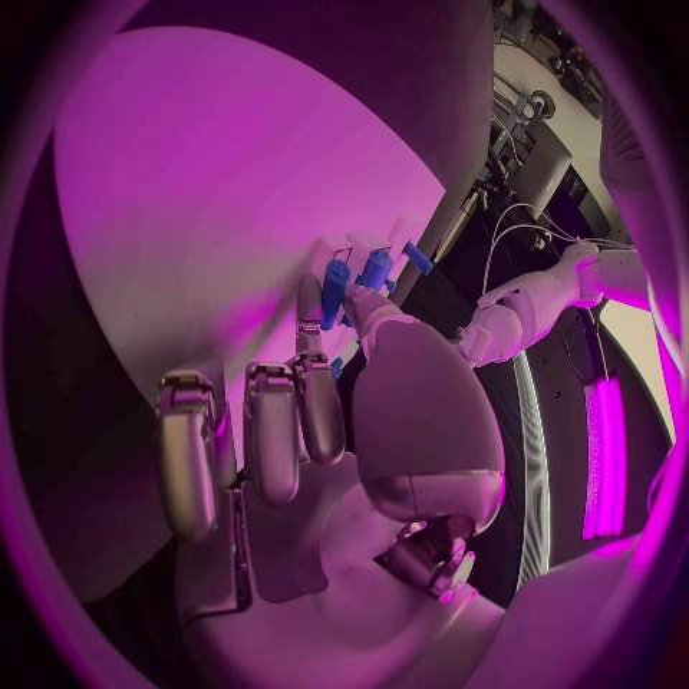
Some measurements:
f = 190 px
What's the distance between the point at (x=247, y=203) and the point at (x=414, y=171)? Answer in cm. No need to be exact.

Roughly 15 centimetres

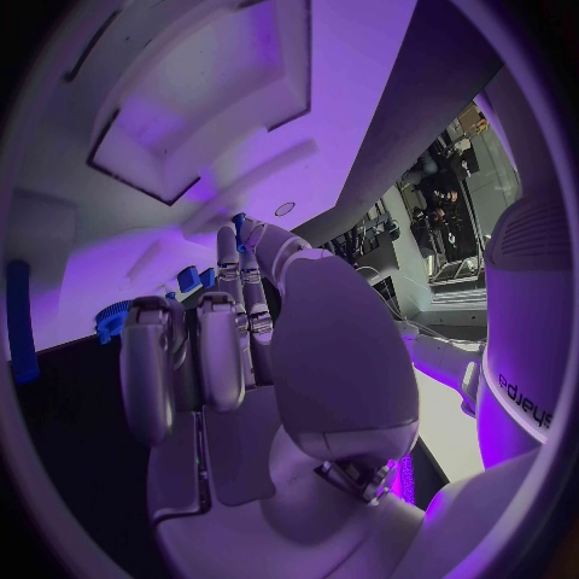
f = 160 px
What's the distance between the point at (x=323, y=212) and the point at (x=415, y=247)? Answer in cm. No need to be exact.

Roughly 354 centimetres

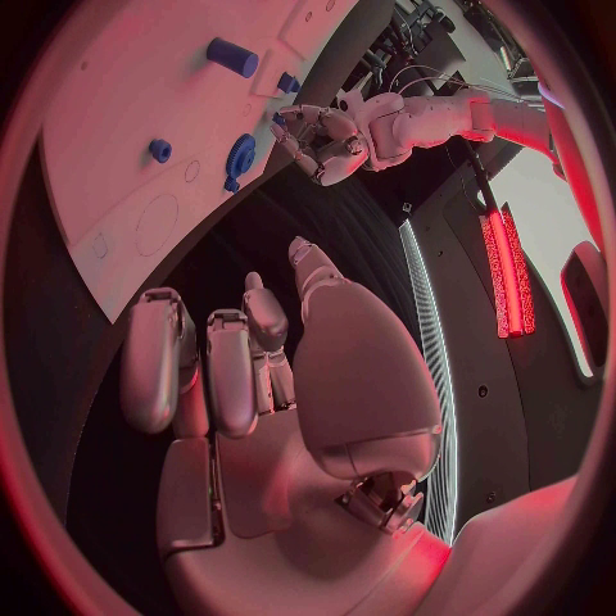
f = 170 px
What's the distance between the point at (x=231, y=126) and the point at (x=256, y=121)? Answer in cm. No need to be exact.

Roughly 6 centimetres

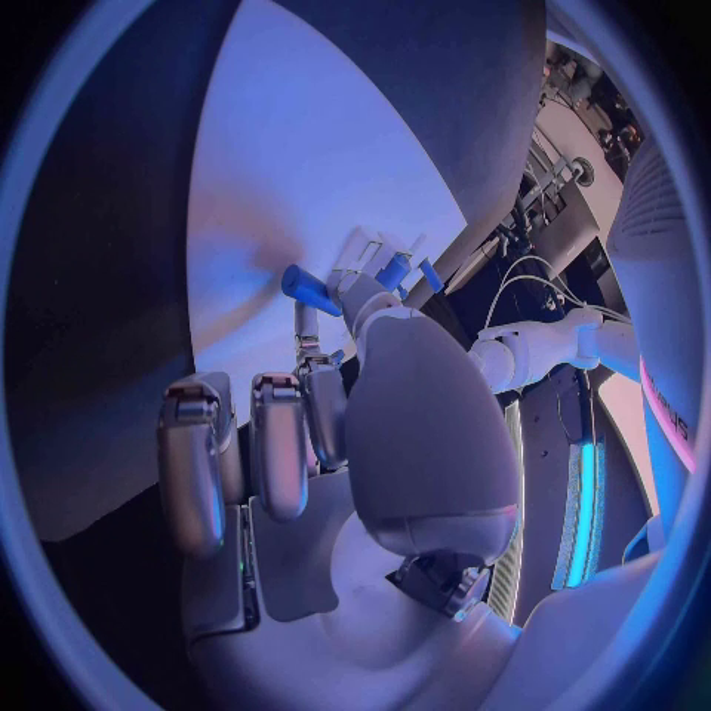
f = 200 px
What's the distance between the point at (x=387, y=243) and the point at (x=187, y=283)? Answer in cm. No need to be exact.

Roughly 14 centimetres

